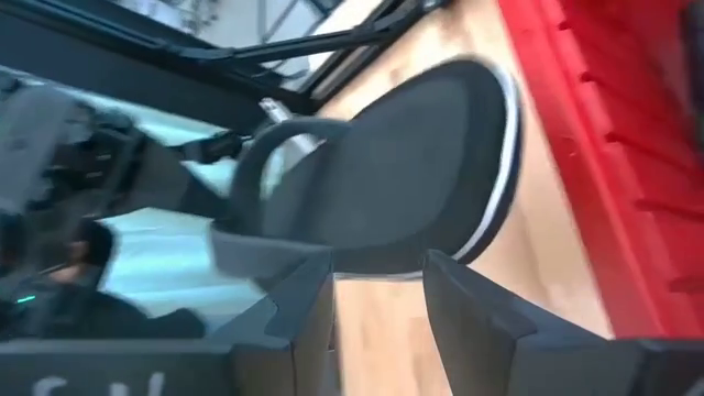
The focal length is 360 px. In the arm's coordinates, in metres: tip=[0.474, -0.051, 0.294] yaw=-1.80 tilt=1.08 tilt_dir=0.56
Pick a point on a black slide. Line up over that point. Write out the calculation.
Black slide: pixel (429, 175)
Spot straight below the gripper: (661, 292)
Offset right in the image: about -0.021 m
Offset up in the image: about 0.047 m
Image right, in the arm's axes = (cos(yaw), sin(yaw)) = (cos(-1.80), sin(-1.80)) = (-0.227, -0.974)
Image up, in the arm's axes = (-sin(yaw), cos(yaw)) = (0.974, -0.227)
Move = offset right * image right + offset up * image up = -0.021 * (-0.227, -0.974) + 0.047 * (0.974, -0.227) = (0.051, 0.010) m
New position = tip + move = (0.474, -0.051) + (0.051, 0.010) = (0.525, -0.041) m
Distance to move = sqrt(0.051^2 + 0.010^2) = 0.052 m
Already lined up (within 0.02 m)? 0.052 >= 0.02, so no
